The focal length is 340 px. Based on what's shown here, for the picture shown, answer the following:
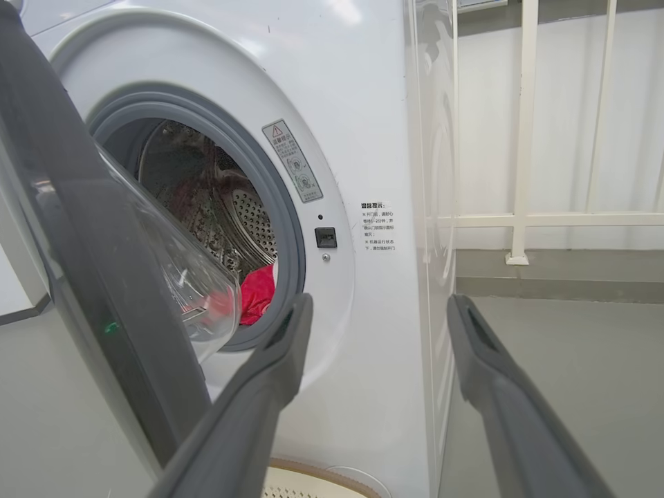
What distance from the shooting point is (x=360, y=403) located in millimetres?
402

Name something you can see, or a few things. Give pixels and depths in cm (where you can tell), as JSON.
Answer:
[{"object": "white washing machine", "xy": [355, 137], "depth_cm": 29.7}, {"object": "door", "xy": [93, 236]}, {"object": "white railing", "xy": [618, 217], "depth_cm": 99.8}]

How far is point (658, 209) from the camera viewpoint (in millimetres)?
960

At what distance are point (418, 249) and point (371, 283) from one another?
0.192 ft

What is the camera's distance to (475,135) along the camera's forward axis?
3.883ft

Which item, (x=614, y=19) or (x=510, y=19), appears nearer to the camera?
(x=614, y=19)

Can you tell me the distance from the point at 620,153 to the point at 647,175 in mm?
113

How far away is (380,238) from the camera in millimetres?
318

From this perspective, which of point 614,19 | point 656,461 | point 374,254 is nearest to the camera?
point 374,254

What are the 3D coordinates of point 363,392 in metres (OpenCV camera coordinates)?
(0.036, 0.172, 0.393)

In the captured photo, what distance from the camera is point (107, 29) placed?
1.222 ft

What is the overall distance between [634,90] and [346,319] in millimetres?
1229

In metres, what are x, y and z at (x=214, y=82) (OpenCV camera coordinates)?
(-0.111, -0.159, 0.350)

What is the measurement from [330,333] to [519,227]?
3.249ft

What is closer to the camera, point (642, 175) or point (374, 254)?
point (374, 254)

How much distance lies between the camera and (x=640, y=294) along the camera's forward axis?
0.912 meters

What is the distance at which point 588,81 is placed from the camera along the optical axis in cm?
102.1

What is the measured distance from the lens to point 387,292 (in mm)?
334
